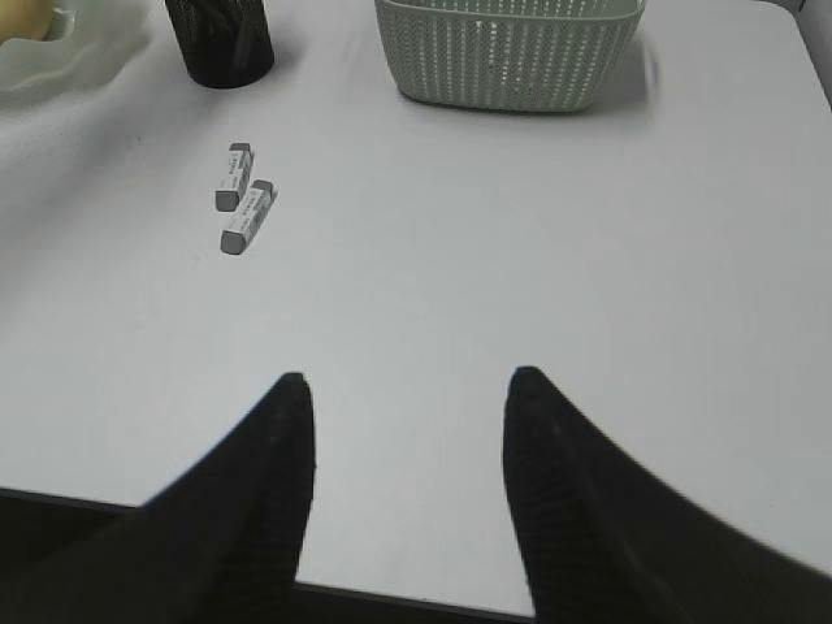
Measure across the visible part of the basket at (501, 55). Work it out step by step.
True span ≈ 17.0 cm
Opposite edges: (386, 55), (620, 55)
Span in pixels = 620 - 386 = 234 px
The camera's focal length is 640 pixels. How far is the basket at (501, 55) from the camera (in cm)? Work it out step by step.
Distance = focal length * true span / span in pixels = 640 * 17.0 / 234 = 46.5 cm
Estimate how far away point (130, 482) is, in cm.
32.9
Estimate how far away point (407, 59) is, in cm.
47.7
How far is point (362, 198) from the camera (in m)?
0.45
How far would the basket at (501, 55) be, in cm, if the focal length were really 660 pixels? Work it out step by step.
Distance = focal length * true span / span in pixels = 660 * 17.0 / 234 = 47.9 cm
